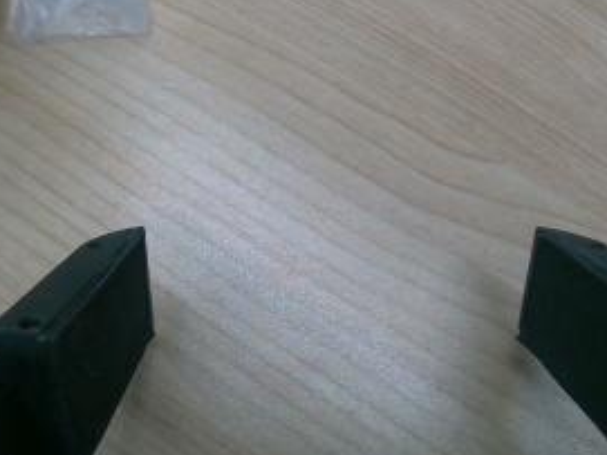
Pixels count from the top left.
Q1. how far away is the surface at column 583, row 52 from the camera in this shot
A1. roughly 13.7 cm

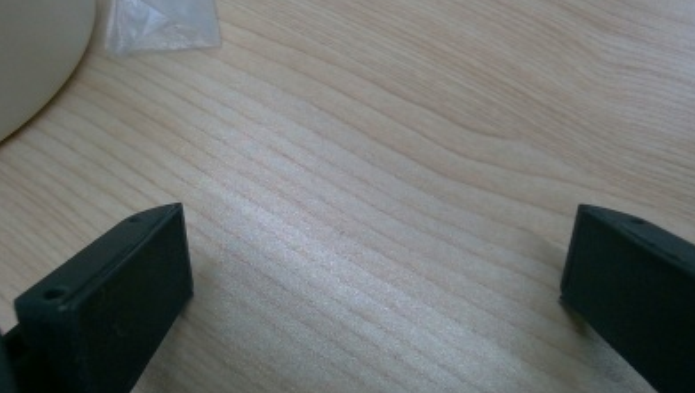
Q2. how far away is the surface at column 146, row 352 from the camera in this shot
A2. roughly 7.0 cm

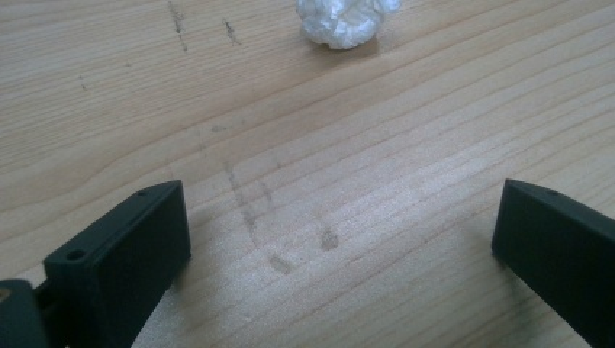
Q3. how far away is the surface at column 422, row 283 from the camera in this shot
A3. roughly 9.5 cm

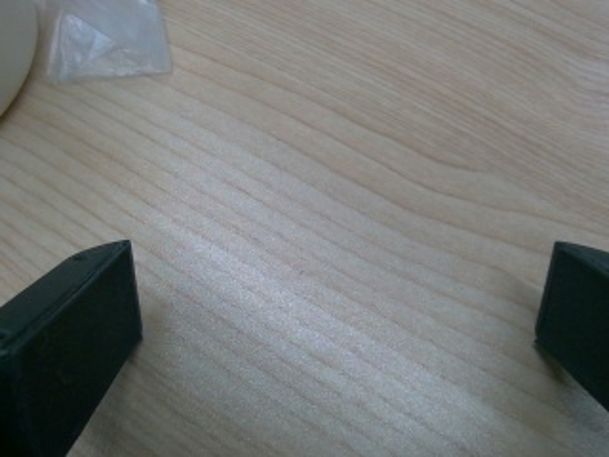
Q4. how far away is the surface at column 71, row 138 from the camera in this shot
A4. roughly 12.1 cm

